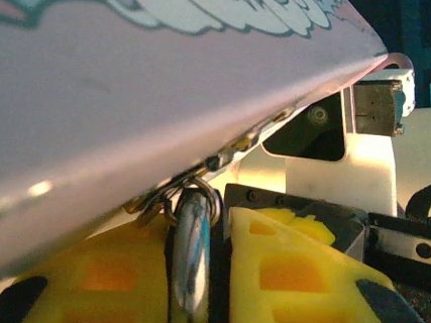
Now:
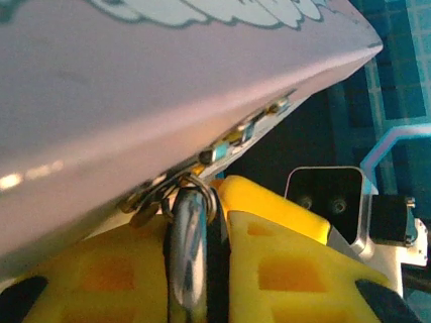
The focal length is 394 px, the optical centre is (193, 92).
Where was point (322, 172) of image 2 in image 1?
moved
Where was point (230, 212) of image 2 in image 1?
moved
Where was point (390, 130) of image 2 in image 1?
out of view
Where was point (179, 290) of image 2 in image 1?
moved
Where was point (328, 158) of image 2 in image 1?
hidden
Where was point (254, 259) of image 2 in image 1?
on the gripper
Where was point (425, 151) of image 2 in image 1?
out of view
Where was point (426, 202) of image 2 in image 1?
out of view
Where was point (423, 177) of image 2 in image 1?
out of view
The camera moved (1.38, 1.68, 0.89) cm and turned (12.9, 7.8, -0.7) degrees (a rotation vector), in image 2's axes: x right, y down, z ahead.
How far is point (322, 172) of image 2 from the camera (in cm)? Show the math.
Match in image 1: it moved, so can't triangulate
Depth by eye ≈ 20.9 cm
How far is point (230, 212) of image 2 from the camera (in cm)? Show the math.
Match in image 1: it moved, so can't triangulate
Depth by eye ≈ 8.9 cm
